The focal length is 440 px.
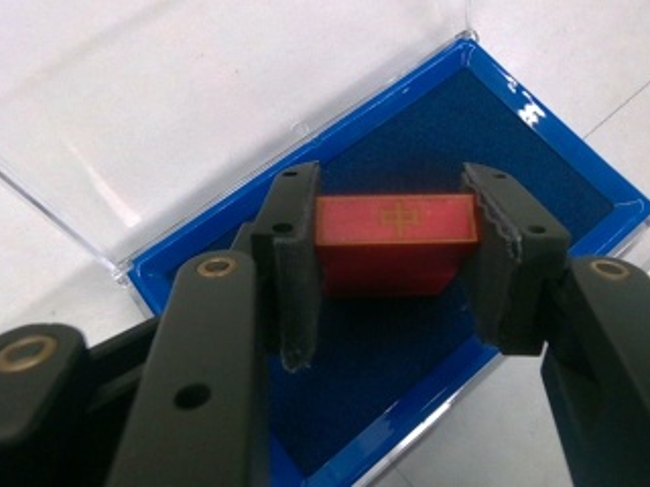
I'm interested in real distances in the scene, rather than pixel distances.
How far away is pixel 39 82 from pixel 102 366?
144mm

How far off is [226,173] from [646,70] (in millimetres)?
160

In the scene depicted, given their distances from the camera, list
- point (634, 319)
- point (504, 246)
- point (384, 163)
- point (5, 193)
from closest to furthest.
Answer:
point (634, 319) → point (504, 246) → point (384, 163) → point (5, 193)

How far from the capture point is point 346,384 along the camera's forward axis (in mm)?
114

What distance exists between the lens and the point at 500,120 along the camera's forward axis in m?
0.14

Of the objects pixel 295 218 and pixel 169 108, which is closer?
pixel 295 218

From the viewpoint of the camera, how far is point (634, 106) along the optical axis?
0.497 feet

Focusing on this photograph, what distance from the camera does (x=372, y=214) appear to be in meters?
0.10

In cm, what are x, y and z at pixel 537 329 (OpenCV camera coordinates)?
(4.1, 1.7, 8.3)

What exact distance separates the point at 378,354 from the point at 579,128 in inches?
4.31

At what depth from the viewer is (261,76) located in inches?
6.51

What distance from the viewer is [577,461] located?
0.07m

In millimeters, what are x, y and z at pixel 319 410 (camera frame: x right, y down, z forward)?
(-1, 43, 112)

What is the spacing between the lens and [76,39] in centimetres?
17.5

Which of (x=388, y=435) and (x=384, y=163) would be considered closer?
(x=388, y=435)

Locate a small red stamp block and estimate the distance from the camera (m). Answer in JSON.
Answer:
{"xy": [397, 244], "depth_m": 0.092}

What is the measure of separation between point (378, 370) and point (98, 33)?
0.16 m

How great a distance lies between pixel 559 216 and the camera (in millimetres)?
125
